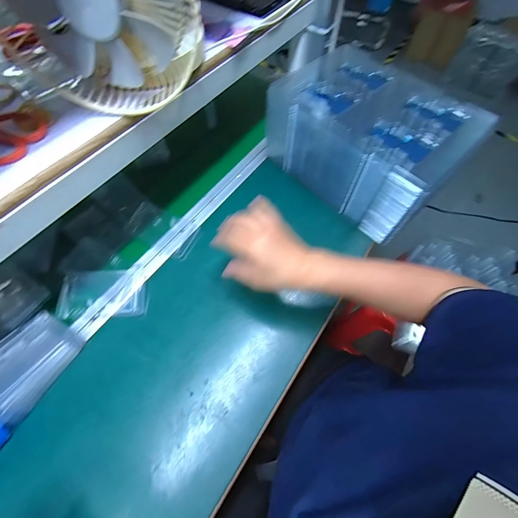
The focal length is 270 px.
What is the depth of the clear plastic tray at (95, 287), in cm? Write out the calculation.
Opposite edges: (57, 302), (146, 293)
Actual size ≈ 15.1 cm
Apparent size = √((146 - 57)² + (302 - 293)²) = 89 px
Depth = focal length · actual size / apparent size = 270 · 15.1 / 89 = 45.8 cm
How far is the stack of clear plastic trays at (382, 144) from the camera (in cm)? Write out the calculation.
Opposite edges: (272, 82), (424, 202)
Actual size ≈ 39.2 cm
Apparent size = √((424 - 272)² + (202 - 82)²) = 194 px
Depth = focal length · actual size / apparent size = 270 · 39.2 / 194 = 54.6 cm
